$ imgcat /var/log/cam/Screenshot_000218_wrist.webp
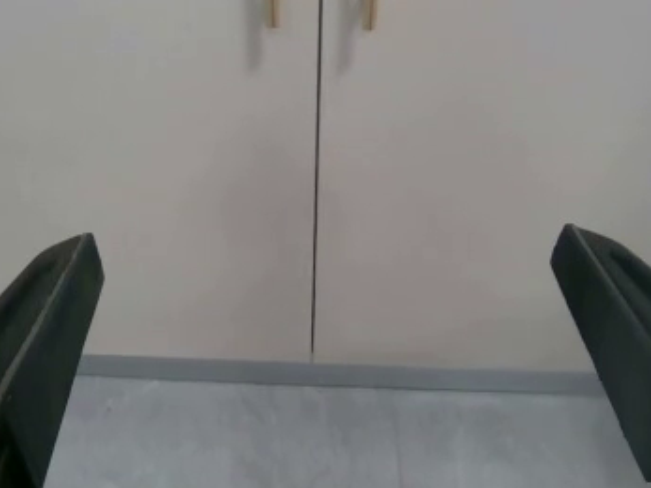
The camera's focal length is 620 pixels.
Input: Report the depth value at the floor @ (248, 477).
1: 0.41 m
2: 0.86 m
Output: 2: 0.86 m
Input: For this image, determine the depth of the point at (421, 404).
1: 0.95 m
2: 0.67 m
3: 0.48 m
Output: 1: 0.95 m
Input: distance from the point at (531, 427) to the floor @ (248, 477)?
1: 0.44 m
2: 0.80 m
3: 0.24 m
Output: 1: 0.44 m
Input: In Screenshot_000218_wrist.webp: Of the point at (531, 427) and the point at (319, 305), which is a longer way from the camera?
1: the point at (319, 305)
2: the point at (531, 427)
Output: 2: the point at (531, 427)
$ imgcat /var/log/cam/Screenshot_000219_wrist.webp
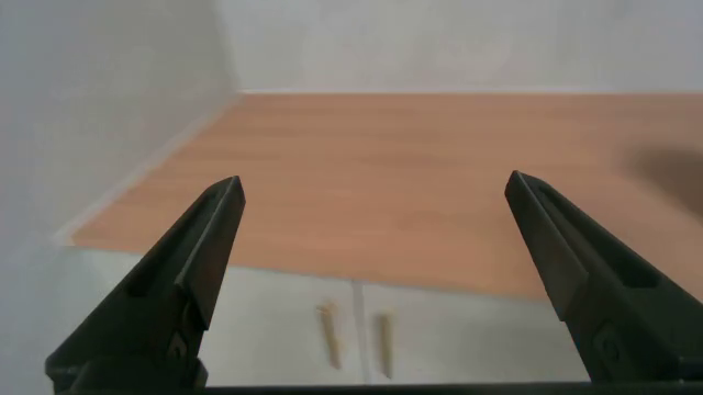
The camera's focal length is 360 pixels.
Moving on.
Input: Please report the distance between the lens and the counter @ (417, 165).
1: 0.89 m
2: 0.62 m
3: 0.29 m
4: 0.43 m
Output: 2: 0.62 m
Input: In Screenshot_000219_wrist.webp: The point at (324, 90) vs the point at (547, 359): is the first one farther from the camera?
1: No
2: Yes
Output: 2: Yes
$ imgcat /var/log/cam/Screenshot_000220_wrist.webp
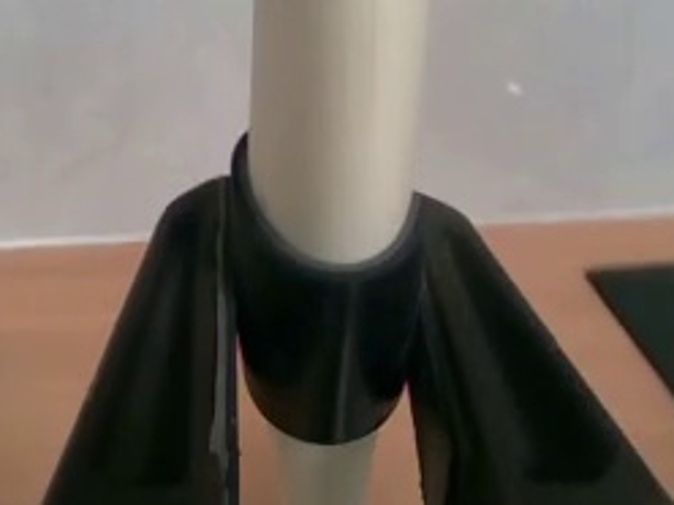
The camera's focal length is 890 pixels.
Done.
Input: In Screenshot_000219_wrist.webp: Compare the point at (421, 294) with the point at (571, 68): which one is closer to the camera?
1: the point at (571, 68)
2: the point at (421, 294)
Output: 2: the point at (421, 294)
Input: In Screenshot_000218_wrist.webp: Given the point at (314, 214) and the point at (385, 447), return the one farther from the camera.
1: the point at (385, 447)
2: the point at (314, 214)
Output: 1: the point at (385, 447)
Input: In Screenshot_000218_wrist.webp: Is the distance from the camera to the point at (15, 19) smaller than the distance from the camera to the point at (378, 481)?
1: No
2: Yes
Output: 2: Yes
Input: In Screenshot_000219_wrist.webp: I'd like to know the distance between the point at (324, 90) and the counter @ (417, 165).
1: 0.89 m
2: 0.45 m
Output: 2: 0.45 m
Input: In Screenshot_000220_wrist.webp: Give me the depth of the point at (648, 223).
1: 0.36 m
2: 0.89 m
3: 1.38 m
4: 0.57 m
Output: 2: 0.89 m
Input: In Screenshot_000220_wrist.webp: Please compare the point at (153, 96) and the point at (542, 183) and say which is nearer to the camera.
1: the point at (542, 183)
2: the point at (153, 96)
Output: 2: the point at (153, 96)
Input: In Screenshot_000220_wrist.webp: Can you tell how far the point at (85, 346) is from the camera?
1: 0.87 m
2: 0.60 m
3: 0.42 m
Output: 2: 0.60 m
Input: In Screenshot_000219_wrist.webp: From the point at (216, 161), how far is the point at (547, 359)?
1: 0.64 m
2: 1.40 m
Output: 1: 0.64 m
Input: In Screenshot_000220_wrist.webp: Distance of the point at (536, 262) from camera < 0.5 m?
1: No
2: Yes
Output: 1: No
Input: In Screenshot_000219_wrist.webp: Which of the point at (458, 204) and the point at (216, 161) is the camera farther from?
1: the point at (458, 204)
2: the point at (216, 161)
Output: 2: the point at (216, 161)
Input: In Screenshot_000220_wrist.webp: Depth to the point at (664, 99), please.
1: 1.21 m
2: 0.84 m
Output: 2: 0.84 m
